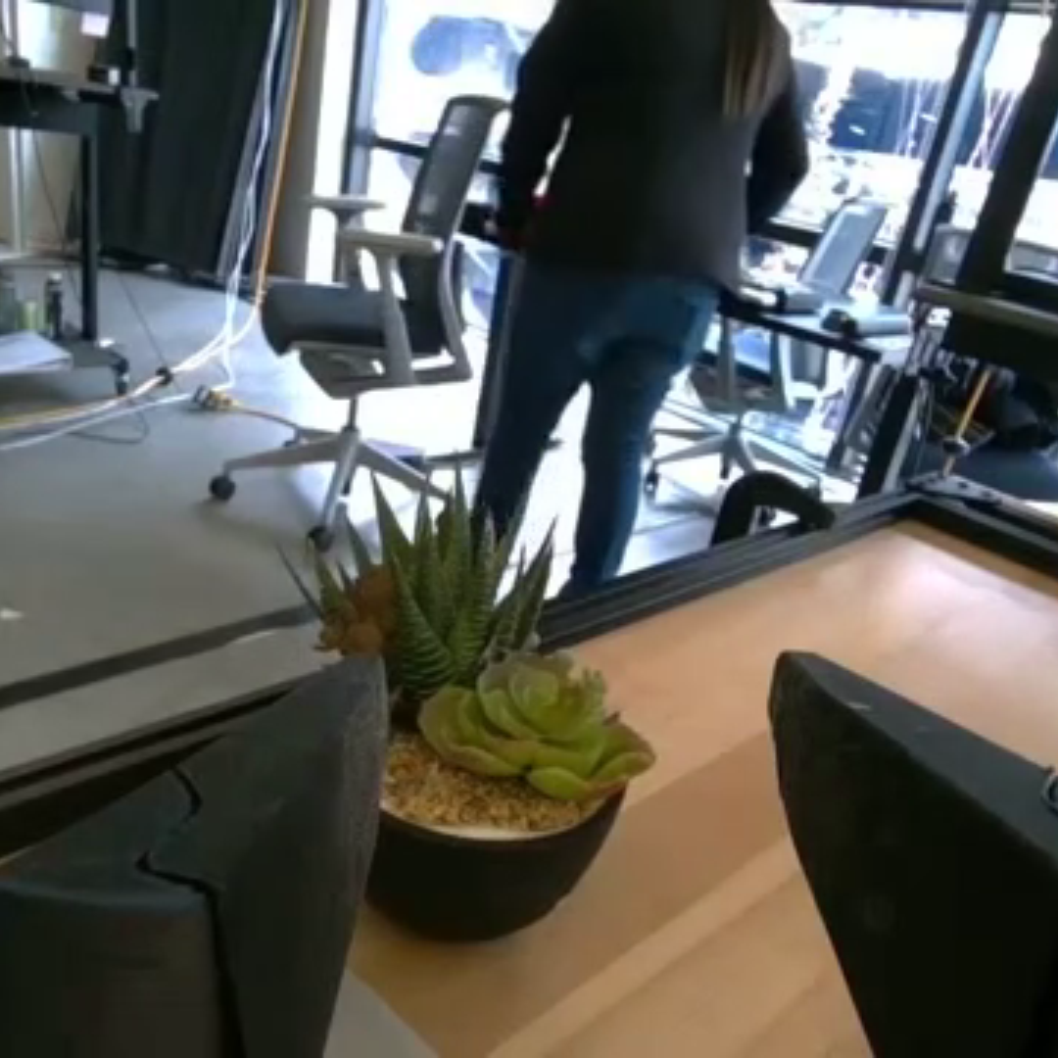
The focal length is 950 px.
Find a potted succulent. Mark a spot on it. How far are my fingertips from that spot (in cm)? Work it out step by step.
Where the fingertips would meet: at (582, 703), depth ≈ 11.0 cm
Potted succulent: at (515, 753), depth ≈ 29.8 cm
Ahead = object depth − fingertip depth = 29.8 − 11.0 = 18.8 cm
Right of the fingertips ≈ -0.3 cm
Down from the fingertips ≈ 4.9 cm
Straight-line distance = √(ahead² + right² + down²) = √(18.8² + (-0.3)² + 4.9²) = 19.4 cm
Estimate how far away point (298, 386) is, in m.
3.711
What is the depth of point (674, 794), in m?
0.407
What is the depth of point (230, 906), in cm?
6.2
